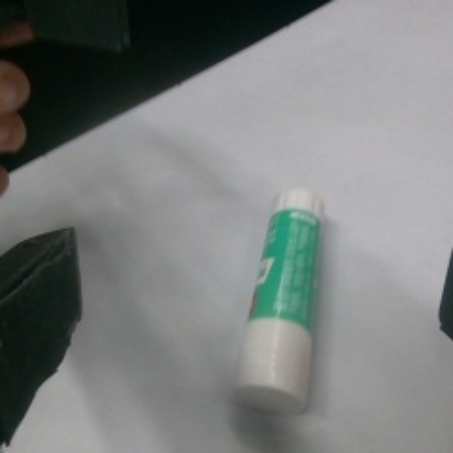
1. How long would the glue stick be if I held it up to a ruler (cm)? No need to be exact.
The span of the glue stick along its longest direction is 10 cm.
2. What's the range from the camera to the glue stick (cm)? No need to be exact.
Seen from the camera, the glue stick lies at a depth of 14 cm.
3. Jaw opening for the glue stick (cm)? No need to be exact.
The breadth of the glue stick is about 2 cm.
